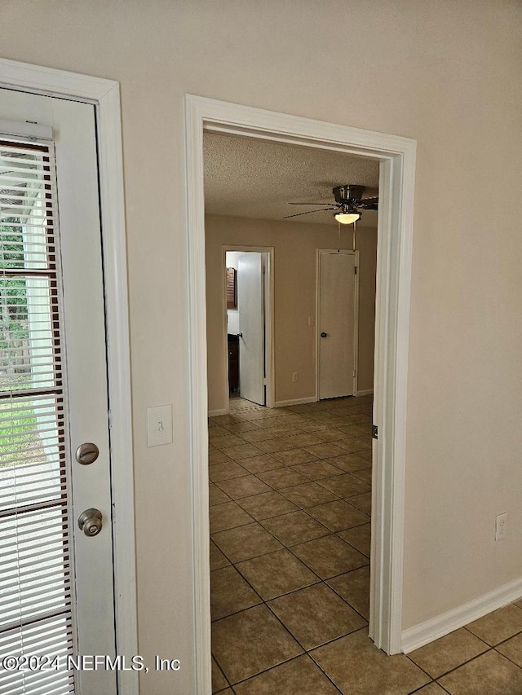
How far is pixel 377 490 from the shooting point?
6.93ft

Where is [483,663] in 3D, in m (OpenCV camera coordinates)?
(0.94, 1.33, 2.06)

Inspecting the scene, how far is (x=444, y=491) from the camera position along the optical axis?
2225 millimetres

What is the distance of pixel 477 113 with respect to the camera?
2082 mm

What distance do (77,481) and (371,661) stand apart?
1.53m

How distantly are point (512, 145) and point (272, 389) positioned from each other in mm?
4649

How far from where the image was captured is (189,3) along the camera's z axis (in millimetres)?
1433

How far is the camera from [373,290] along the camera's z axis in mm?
7227

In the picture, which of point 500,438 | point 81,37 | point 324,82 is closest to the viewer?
point 81,37

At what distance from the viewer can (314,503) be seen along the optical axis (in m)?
3.64

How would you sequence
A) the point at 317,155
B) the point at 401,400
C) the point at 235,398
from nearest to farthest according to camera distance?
the point at 401,400 < the point at 317,155 < the point at 235,398

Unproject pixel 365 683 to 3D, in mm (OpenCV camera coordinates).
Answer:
(420, 1348, 1968)

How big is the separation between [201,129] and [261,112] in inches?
8.7

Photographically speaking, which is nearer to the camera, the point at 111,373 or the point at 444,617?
the point at 111,373

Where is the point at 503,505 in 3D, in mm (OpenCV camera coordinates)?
(1211, 790, 2449)

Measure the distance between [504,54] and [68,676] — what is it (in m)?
2.86

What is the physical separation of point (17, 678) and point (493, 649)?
1.90 meters

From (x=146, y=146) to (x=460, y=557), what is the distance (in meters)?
2.21

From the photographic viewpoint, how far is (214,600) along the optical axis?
2535 millimetres

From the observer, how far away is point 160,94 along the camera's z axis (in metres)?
1.43

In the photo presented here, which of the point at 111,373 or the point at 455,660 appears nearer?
the point at 111,373

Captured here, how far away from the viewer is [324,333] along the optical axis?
6844 mm
